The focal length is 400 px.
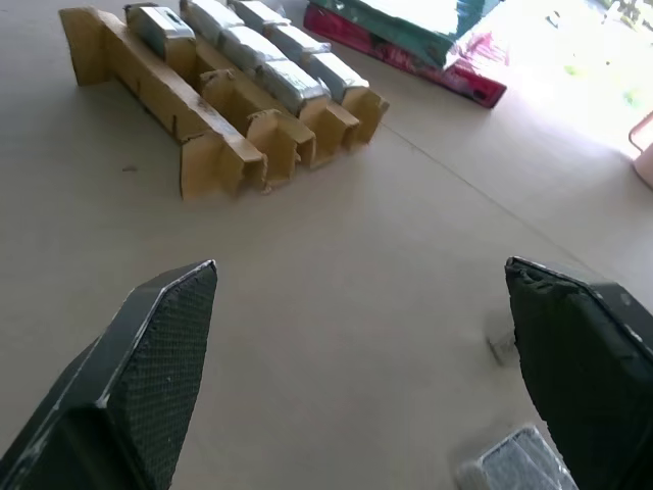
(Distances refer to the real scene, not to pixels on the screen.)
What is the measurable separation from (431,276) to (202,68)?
221 mm

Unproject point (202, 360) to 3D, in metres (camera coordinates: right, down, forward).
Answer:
(-0.027, 0.026, 0.092)

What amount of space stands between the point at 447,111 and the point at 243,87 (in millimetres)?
236

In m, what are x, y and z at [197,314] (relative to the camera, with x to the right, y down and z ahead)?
(-0.027, 0.015, 0.089)

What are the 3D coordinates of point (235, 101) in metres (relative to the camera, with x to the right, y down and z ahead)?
(-0.061, -0.101, 0.283)

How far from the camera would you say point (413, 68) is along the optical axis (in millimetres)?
446

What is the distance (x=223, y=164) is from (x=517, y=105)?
0.387 meters

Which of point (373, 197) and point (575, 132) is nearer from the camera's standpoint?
point (373, 197)

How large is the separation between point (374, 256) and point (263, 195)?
0.087m

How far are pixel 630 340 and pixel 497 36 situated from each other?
0.553 meters

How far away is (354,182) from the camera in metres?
0.314

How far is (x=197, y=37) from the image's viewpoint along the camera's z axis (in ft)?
1.011

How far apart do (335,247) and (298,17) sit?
340 millimetres

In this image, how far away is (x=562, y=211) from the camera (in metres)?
0.364

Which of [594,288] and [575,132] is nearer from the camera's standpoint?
[594,288]

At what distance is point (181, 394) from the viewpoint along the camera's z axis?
0.253ft

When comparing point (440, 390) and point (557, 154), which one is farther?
point (557, 154)

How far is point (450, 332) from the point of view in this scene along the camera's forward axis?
0.251 meters

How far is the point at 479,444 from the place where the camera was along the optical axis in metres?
0.210

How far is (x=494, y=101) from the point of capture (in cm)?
44.4

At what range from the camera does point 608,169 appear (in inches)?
17.17

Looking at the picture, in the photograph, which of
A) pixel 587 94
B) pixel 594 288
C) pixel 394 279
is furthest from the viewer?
pixel 587 94

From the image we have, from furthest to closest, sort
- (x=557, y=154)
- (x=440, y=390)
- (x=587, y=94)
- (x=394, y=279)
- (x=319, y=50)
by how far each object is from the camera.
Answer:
(x=587, y=94)
(x=557, y=154)
(x=319, y=50)
(x=394, y=279)
(x=440, y=390)
